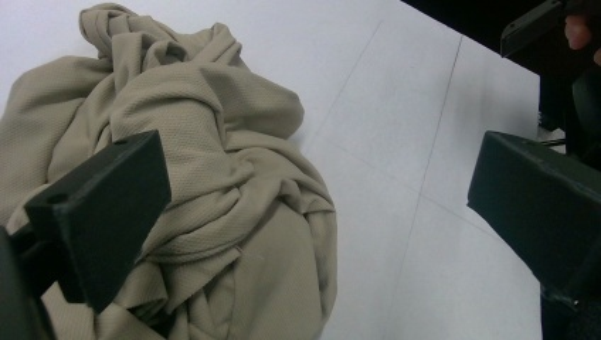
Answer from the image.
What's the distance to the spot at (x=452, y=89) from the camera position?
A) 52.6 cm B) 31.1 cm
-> B
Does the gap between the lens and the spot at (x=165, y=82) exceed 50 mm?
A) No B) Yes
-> B
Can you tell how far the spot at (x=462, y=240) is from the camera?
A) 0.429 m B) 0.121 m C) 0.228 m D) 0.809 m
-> C
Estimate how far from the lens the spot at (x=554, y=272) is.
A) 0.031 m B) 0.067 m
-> B
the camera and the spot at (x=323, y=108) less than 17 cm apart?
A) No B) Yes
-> A
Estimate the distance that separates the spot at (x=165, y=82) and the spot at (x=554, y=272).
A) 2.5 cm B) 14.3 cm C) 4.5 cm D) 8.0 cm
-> B
